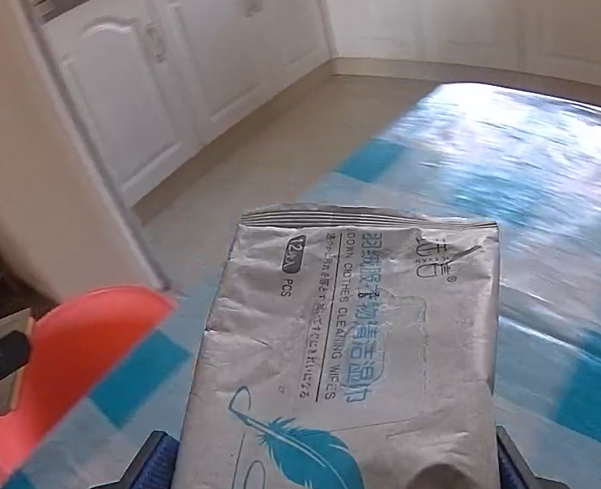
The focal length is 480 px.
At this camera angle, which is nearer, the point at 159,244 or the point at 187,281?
the point at 187,281

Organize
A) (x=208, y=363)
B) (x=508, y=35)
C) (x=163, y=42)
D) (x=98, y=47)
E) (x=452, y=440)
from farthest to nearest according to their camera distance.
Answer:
(x=508, y=35)
(x=163, y=42)
(x=98, y=47)
(x=208, y=363)
(x=452, y=440)

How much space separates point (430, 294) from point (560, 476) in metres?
0.102

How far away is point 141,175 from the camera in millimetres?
1427

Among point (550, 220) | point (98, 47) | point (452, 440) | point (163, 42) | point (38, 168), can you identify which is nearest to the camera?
point (452, 440)

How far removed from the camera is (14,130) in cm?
83.8

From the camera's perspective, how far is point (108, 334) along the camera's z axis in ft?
1.462

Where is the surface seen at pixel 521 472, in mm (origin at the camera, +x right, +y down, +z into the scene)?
(46, 46, 84)

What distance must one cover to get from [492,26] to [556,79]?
301mm

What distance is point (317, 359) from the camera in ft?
0.399

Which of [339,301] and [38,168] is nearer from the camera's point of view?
[339,301]

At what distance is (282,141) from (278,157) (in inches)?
4.46

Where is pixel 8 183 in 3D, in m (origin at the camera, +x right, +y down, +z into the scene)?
(-0.608, -0.146, 0.867)

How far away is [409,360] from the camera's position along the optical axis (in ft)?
0.376

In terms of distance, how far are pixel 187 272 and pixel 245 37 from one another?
0.894 meters

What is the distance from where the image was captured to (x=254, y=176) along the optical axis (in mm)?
1559

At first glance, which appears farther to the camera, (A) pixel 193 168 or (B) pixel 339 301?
(A) pixel 193 168

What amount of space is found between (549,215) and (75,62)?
1250mm

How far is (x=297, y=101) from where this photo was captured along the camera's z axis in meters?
1.931

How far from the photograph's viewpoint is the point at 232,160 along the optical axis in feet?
5.512

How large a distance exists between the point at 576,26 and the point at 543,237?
1.525 metres

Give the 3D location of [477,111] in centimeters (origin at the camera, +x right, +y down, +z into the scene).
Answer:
(15.2, -12.1, 39.4)

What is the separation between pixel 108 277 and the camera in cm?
111.3
